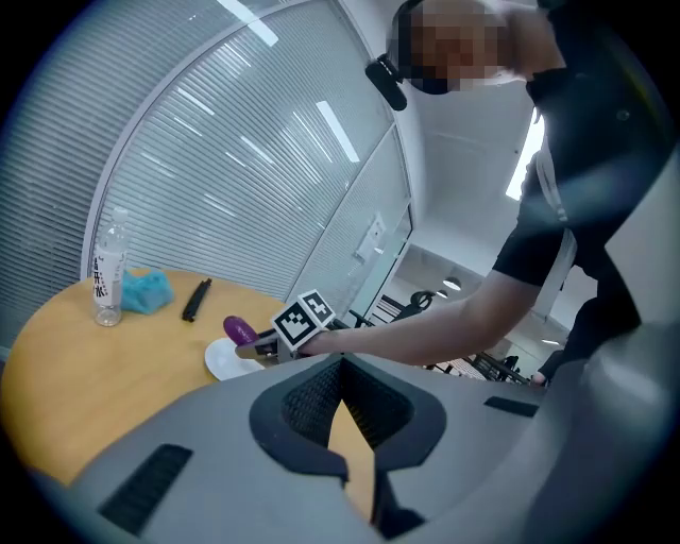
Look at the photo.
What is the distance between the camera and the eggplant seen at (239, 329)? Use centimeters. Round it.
Somewhere near 28 centimeters.
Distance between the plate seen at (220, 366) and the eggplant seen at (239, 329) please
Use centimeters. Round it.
Straight line: 11 centimeters.
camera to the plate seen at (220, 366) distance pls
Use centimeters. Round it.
28 centimeters or so.
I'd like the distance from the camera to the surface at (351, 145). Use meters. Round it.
The depth is 0.92 meters.
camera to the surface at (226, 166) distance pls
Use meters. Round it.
It's 0.51 meters away.
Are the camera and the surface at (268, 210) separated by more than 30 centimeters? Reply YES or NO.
YES.
